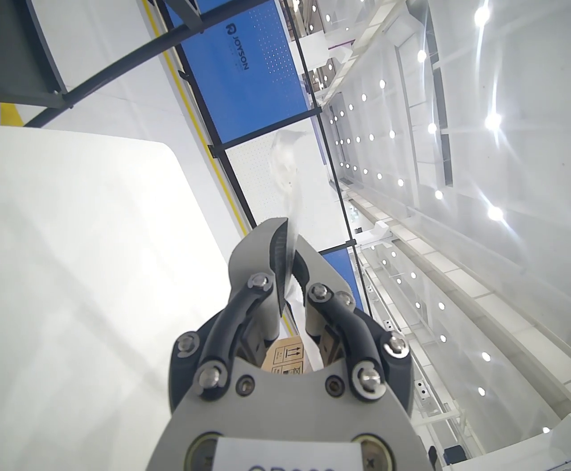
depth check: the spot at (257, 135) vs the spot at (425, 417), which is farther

The spot at (425, 417).

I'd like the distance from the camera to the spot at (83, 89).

0.41 m.

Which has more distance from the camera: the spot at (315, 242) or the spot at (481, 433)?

The spot at (481, 433).

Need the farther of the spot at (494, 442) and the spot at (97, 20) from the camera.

The spot at (494, 442).

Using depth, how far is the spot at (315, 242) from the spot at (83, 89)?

2.32 m.

